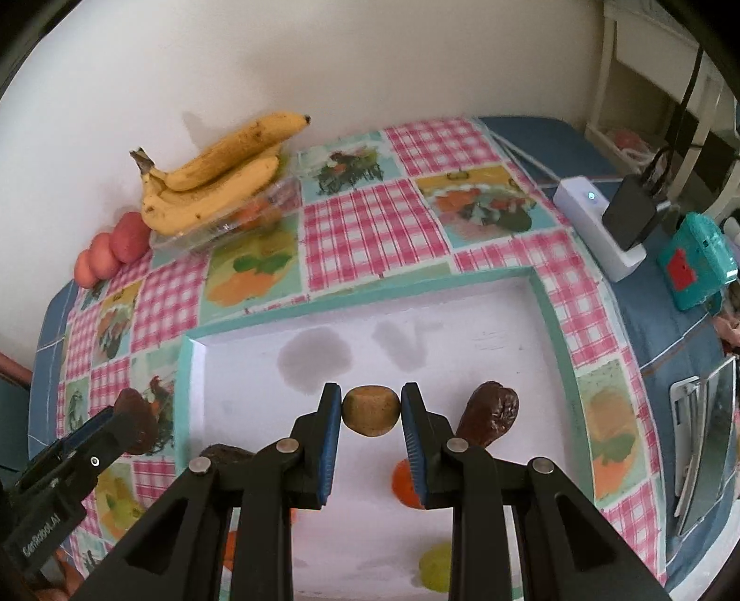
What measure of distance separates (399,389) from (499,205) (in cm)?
19.8

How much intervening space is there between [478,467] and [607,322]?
0.214m

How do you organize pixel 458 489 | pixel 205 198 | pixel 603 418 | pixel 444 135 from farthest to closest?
pixel 444 135, pixel 205 198, pixel 603 418, pixel 458 489

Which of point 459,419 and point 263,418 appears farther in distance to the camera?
point 263,418

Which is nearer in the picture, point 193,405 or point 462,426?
point 462,426

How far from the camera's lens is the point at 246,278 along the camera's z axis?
261 millimetres

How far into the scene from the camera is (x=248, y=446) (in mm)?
187

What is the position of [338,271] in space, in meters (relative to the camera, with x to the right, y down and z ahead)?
(-0.027, -0.024, 0.242)

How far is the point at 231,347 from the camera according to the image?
0.227m

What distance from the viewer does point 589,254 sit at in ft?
0.707

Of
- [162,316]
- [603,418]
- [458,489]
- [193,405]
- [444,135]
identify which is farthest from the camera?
[444,135]

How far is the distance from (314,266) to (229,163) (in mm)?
154

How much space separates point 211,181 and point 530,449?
0.389m

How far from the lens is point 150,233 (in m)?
0.333

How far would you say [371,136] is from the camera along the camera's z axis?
34.7 centimetres

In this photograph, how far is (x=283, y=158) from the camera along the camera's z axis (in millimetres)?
265

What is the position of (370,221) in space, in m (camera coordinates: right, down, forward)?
(0.001, -0.075, 0.267)

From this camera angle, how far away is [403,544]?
0.140 meters

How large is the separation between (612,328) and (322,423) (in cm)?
24.4

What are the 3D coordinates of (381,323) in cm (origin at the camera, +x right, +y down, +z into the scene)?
(0.8, 1.8, 21.5)

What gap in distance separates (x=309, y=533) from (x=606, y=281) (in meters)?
0.320

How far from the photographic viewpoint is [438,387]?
187 mm
